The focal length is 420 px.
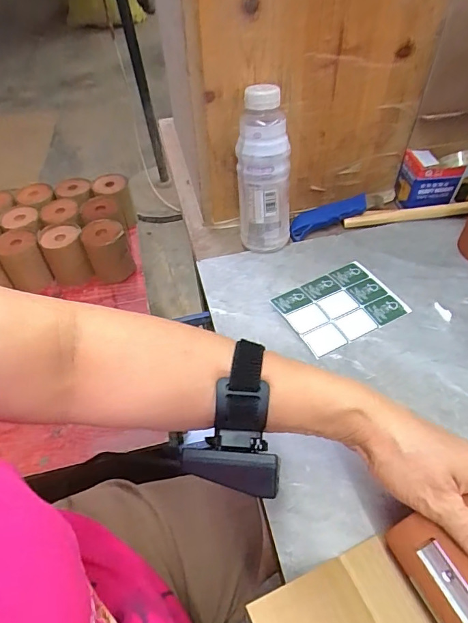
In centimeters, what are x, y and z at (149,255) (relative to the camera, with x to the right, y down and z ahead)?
(-32.3, -21.4, 161.0)

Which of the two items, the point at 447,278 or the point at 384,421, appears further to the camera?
the point at 447,278

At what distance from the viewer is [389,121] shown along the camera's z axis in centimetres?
55.6

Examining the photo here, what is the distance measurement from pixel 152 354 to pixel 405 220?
18.86 inches

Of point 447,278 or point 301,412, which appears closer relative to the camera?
point 301,412

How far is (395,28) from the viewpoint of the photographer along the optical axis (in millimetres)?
472

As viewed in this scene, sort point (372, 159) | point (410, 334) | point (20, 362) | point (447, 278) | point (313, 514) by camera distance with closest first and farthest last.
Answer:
1. point (20, 362)
2. point (313, 514)
3. point (410, 334)
4. point (447, 278)
5. point (372, 159)

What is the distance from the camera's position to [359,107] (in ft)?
1.770

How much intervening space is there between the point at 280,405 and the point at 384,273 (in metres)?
0.322

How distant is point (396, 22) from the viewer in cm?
46.7

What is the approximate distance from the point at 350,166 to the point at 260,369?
1.369 feet

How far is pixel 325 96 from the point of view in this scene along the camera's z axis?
52.1cm

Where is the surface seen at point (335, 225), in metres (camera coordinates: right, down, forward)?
(0.148, -0.126, 0.615)

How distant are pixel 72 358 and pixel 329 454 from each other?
0.248 meters

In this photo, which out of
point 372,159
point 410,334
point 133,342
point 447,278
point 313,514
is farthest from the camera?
point 372,159

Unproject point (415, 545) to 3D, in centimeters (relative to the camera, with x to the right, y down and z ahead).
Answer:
(12.3, 15.9, 28.6)

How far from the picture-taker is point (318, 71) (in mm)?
496

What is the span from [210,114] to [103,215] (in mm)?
461

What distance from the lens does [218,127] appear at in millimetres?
520

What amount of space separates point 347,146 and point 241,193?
0.168 meters

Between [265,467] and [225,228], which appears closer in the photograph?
[265,467]

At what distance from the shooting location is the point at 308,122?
0.540m

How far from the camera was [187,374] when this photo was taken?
27.8 centimetres
